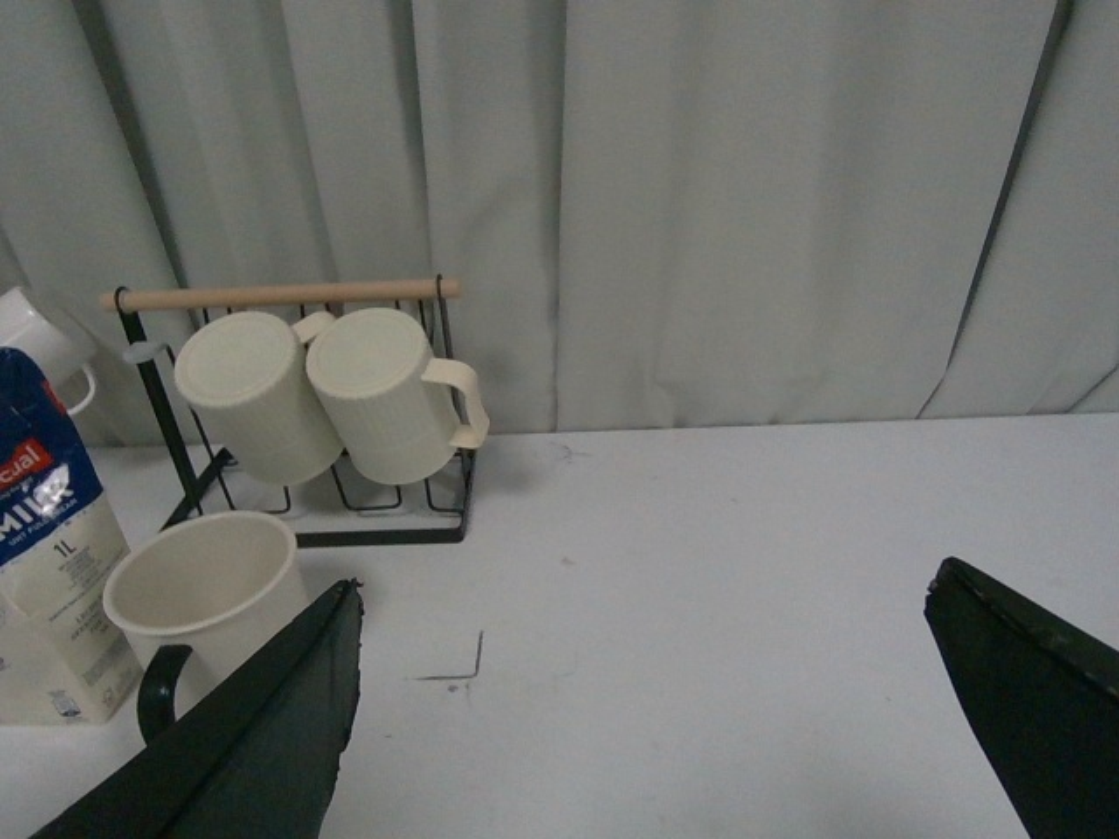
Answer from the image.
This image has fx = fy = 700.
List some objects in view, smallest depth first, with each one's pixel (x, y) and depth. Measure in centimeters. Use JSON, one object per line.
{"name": "milk carton", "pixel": [62, 659], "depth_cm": 35.5}
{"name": "white mug", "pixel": [243, 376], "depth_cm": 40.7}
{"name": "white mug", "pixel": [221, 586], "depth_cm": 40.9}
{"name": "white mug", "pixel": [401, 411], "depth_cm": 42.1}
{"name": "white mug", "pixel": [28, 324], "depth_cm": 46.8}
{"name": "black wire dish rack", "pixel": [340, 509], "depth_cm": 53.0}

